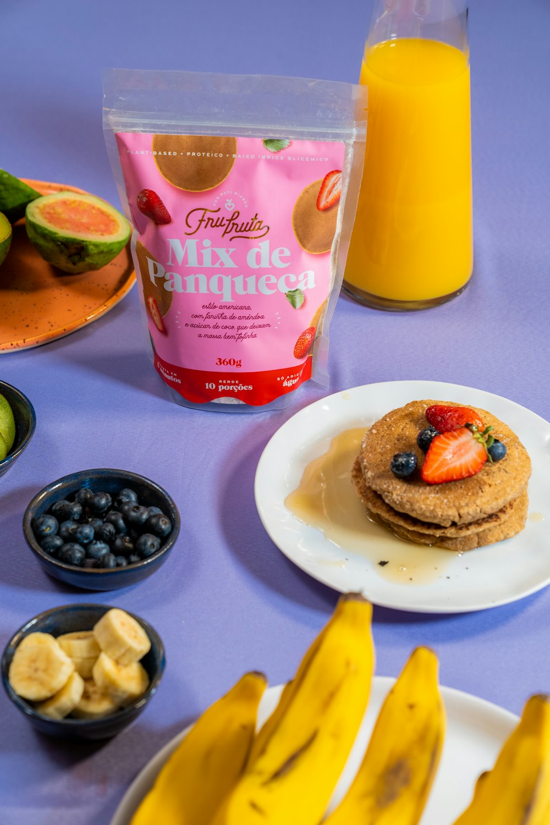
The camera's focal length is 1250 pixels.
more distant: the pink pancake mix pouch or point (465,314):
point (465,314)
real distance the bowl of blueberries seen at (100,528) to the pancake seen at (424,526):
19.2 centimetres
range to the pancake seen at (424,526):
74.6 centimetres
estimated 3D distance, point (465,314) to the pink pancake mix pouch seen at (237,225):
24.3 centimetres
